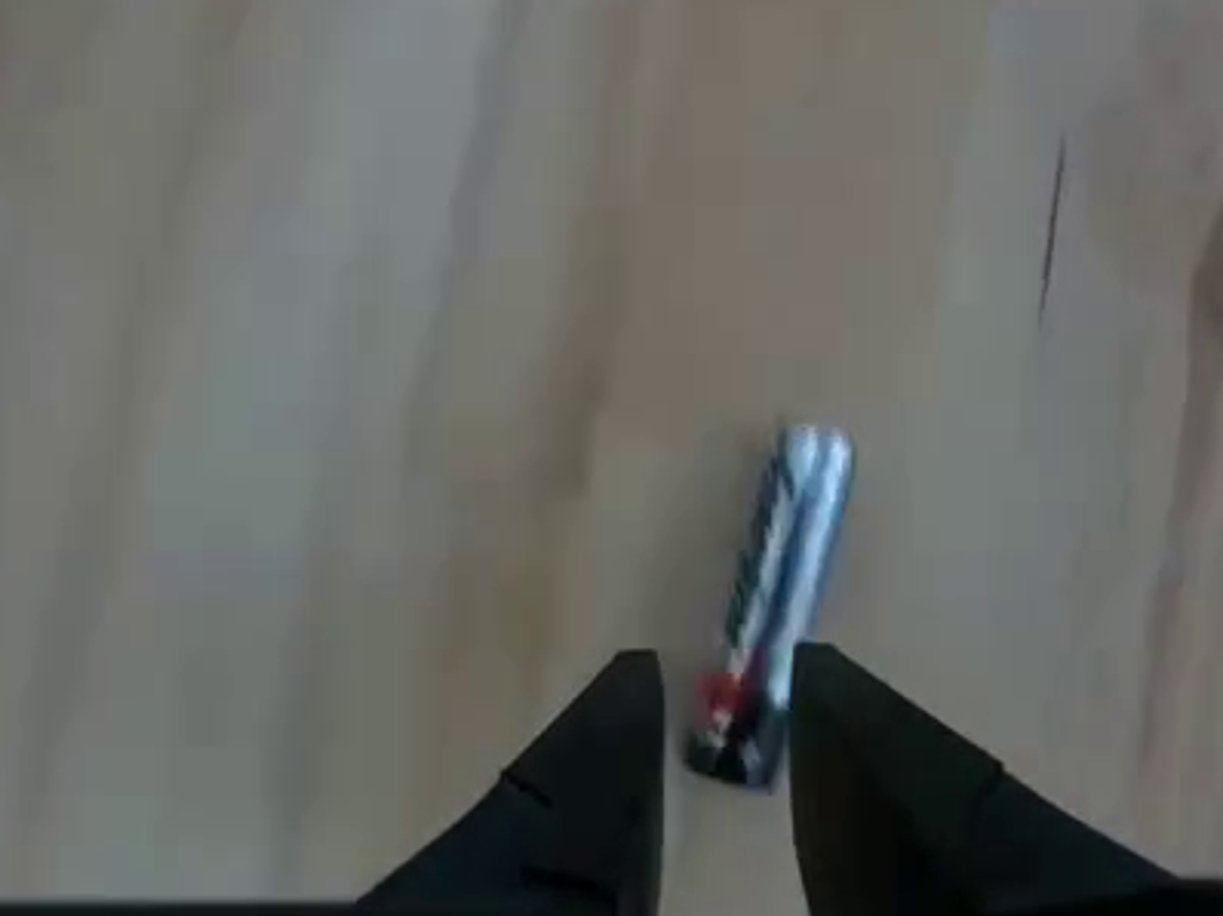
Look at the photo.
**Question:** From this photo, how wide is the battery at x=735, y=742?
**Answer:** 1.2 cm

**Question:** Work out how long the battery at x=735, y=742 is.
**Answer:** 5.2 cm

